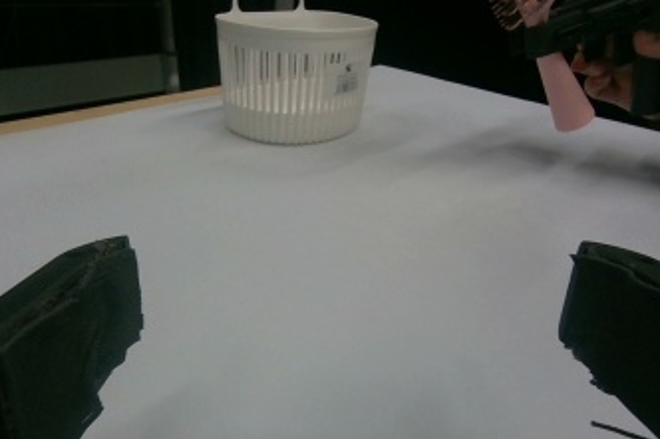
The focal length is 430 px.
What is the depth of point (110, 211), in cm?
29.2
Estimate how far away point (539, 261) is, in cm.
27.5
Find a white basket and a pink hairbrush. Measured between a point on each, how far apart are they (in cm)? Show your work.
White basket: at (295, 54), depth ~ 35.7 cm
Pink hairbrush: at (573, 120), depth ~ 35.7 cm
Offset in the image plane ~ 23.8 cm
Depth offset = 35.7 - 35.7 = 0.0 cm
Straight-line distance = sqrt(offset in the image plane**2 + depth offset**2) = sqrt(23.8**2 + 0.0**2) = 23.8 cm
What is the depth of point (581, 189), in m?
0.369
